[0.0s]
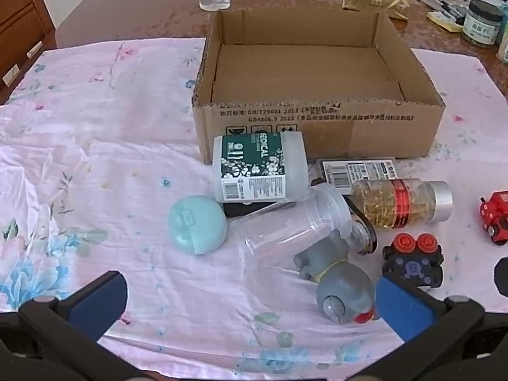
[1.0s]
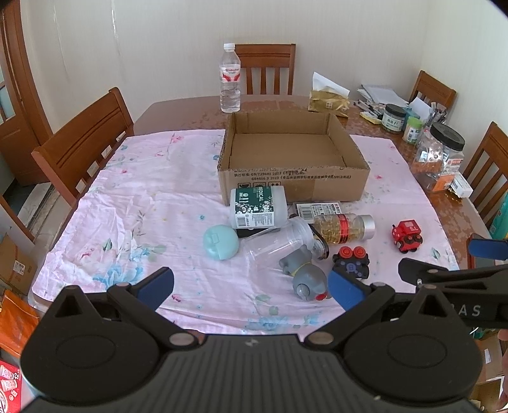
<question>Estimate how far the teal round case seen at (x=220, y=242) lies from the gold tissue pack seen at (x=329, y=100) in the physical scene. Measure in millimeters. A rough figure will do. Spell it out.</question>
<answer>five hundred eighty millimetres</answer>
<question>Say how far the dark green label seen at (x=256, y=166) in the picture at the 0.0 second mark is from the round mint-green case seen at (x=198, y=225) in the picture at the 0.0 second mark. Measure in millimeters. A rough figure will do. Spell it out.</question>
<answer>seventy-one millimetres</answer>
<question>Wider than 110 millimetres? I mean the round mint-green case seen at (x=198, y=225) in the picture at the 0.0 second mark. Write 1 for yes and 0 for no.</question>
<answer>0</answer>
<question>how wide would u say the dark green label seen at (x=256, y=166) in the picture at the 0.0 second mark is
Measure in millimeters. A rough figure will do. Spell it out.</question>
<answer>fifty-five millimetres</answer>
